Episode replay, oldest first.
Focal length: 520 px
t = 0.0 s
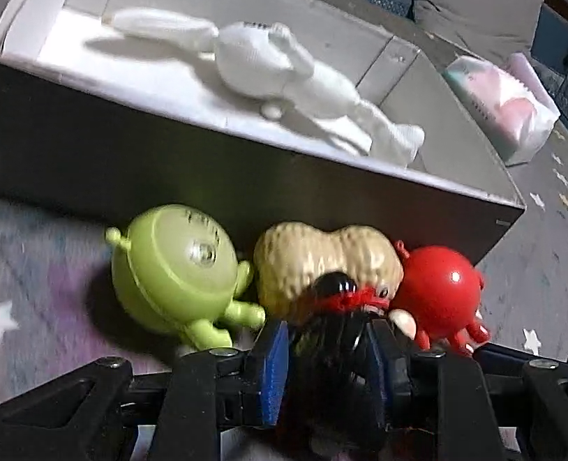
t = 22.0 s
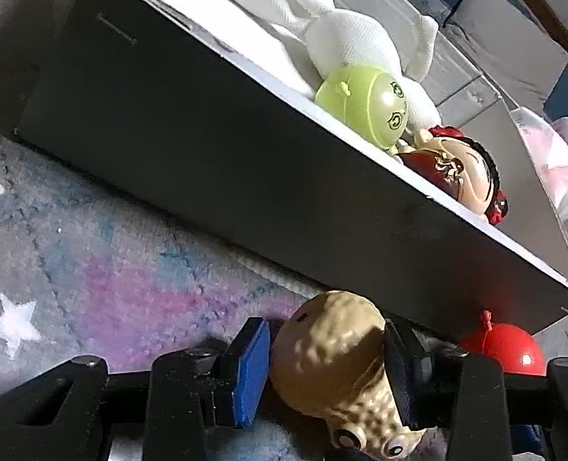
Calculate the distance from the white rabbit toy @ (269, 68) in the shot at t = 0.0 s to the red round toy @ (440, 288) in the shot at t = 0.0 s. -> 17.1 centimetres
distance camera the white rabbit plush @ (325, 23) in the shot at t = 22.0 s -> 28.1 centimetres
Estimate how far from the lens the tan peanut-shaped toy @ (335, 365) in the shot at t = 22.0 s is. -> 14.9 centimetres
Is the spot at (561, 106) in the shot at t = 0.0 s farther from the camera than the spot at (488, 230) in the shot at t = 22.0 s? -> yes
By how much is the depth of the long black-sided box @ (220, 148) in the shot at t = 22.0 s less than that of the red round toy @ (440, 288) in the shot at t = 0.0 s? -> 9.6 centimetres
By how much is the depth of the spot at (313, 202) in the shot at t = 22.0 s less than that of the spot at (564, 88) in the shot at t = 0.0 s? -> 197.3 centimetres
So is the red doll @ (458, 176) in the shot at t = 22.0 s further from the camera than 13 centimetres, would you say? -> yes
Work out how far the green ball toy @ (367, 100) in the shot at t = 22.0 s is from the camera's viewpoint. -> 23.9 centimetres
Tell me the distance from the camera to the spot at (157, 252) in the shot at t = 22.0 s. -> 17.5 centimetres
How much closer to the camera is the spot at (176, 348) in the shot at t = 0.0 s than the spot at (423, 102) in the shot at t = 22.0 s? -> 9.9 centimetres
